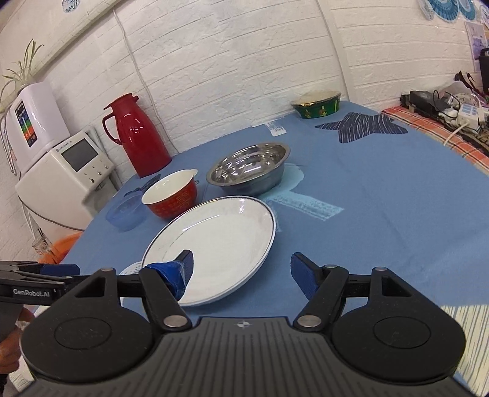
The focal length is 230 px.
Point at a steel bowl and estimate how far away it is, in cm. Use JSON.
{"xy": [240, 165], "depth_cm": 41.5}
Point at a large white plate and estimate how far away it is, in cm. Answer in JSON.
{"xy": [228, 233], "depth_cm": 29.4}
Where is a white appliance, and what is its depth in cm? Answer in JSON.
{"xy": [67, 188], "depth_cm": 63.3}
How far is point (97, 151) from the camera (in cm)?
76.9
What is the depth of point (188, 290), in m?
0.24
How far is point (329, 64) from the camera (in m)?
0.65
